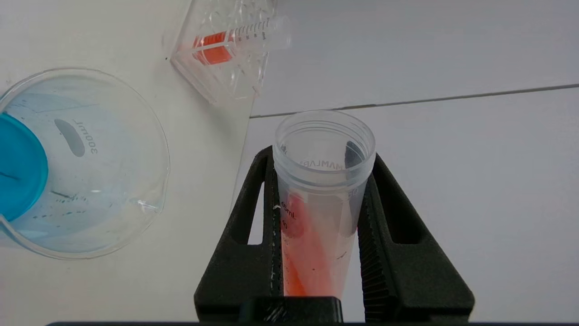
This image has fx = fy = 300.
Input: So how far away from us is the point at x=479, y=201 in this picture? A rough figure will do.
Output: ~31 centimetres
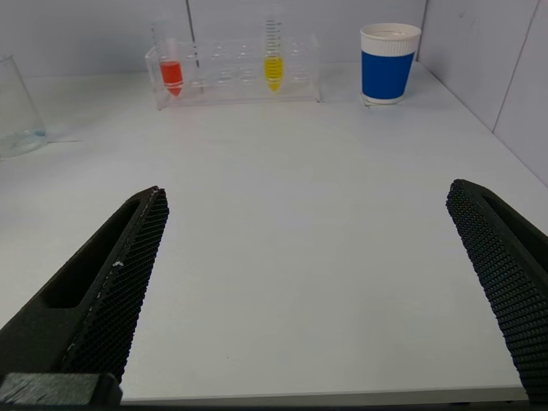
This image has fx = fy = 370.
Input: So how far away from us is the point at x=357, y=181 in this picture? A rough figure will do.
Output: ~38 centimetres
